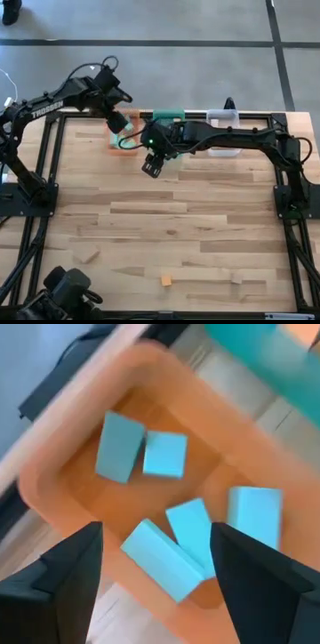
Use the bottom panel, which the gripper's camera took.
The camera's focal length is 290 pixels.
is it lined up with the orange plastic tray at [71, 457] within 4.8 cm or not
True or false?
false

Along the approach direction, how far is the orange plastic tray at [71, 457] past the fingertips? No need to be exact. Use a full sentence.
Looking down the gripper's axis, the fingertips are behind the orange plastic tray at [71, 457] by 13 cm.

